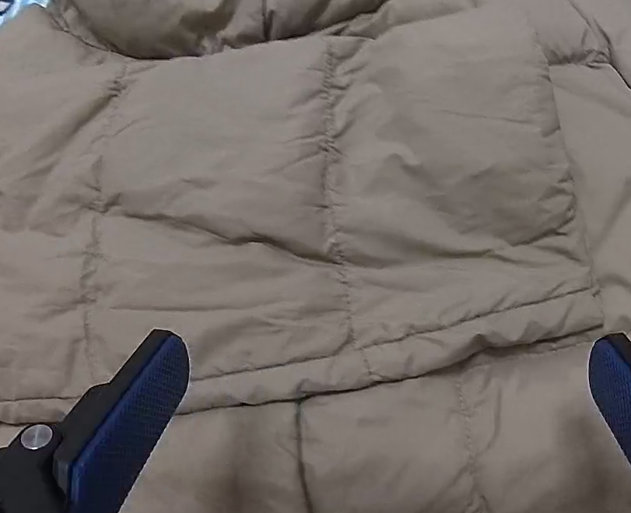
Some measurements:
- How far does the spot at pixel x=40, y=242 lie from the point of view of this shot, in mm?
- ~183 mm
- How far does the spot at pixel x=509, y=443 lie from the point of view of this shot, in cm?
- ~14.5 cm
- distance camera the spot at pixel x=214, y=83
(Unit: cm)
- ~19.2 cm
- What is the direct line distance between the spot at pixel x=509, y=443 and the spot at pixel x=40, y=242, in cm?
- ~19.7 cm
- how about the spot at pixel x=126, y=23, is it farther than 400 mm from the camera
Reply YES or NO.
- NO
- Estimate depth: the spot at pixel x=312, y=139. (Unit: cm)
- ~18.1 cm
